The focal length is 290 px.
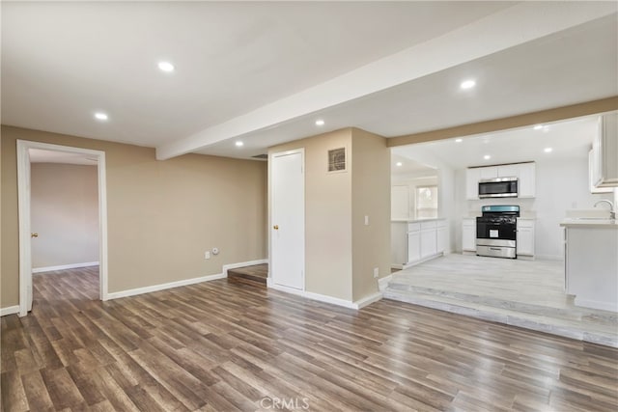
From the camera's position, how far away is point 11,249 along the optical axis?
12.4 ft

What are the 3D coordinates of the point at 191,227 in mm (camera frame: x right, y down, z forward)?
(-2184, 396, 5438)

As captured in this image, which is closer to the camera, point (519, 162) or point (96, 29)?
point (96, 29)

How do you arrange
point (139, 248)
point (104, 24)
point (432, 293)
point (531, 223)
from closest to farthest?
1. point (104, 24)
2. point (432, 293)
3. point (139, 248)
4. point (531, 223)

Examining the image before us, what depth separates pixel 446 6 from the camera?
1.59 meters

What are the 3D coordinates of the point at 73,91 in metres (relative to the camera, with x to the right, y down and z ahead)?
(-2.16, -1.05, 2.68)

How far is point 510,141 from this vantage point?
5223mm

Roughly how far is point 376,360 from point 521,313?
2.06 m

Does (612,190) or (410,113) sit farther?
(612,190)

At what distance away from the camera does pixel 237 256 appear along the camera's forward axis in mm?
6094

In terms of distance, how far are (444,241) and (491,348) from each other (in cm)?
480

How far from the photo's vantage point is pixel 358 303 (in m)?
3.86

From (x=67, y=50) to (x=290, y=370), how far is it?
2877 mm

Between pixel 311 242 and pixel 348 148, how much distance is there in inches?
57.8

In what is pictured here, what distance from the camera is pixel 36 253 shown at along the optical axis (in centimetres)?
641

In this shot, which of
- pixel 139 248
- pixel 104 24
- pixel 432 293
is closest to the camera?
pixel 104 24

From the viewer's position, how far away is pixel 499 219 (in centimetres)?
677

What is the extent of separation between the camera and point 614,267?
3.06 metres

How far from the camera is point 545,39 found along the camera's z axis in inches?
61.1

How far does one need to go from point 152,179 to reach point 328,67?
3.98 metres

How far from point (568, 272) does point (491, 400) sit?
2233mm

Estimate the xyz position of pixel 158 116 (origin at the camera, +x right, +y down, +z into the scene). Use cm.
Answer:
(-175, -104, 340)

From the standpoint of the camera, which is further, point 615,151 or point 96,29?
point 615,151
